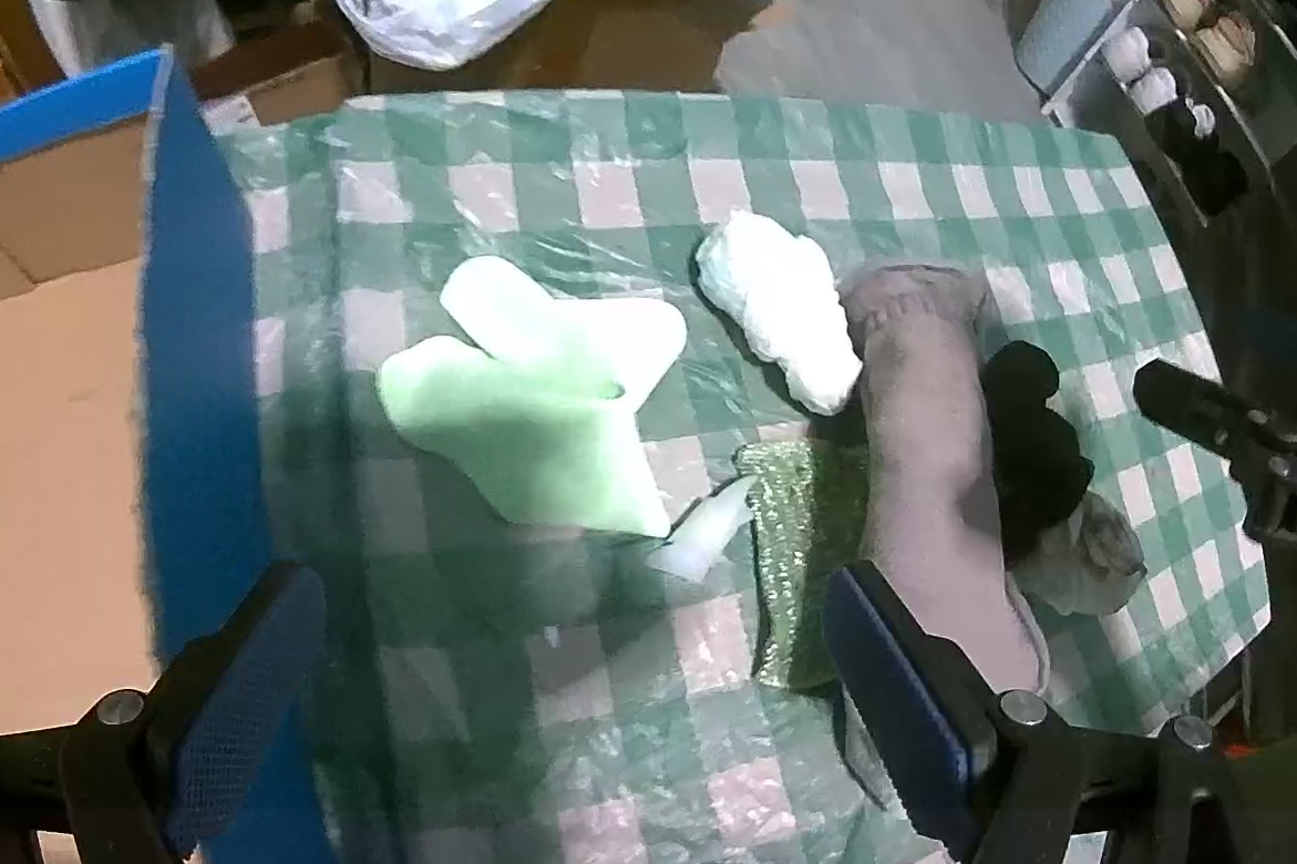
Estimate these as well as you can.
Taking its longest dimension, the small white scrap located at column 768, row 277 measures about nine centimetres.
